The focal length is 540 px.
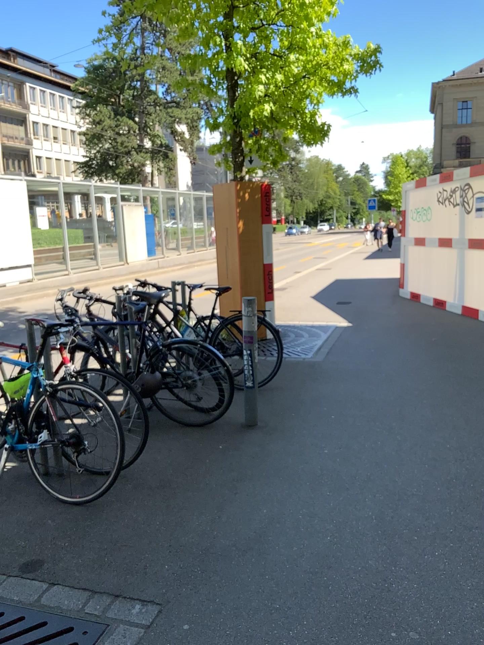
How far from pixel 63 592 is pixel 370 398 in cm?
288

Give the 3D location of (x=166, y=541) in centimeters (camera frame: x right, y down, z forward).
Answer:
(-36, 104, 254)

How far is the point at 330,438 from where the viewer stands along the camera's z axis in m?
3.66

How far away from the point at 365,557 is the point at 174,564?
83cm

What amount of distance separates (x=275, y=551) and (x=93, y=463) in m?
1.49

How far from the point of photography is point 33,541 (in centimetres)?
261

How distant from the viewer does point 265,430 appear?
3.87 meters

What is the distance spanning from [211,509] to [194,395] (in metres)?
1.24

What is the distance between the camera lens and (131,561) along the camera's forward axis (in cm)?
240

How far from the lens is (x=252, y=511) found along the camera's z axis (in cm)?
276

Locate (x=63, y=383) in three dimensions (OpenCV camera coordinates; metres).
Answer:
(-1.02, 0.36, 3.08)

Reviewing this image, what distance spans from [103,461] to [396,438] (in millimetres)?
1916

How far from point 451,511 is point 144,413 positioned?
1.75 metres

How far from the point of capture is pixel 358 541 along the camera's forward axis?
8.04ft

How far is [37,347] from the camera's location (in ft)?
10.5

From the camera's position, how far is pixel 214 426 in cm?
402

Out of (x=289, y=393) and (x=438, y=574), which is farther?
(x=289, y=393)

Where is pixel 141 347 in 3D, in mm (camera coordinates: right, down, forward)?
(-736, 196, 3914)

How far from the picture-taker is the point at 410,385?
4719 mm
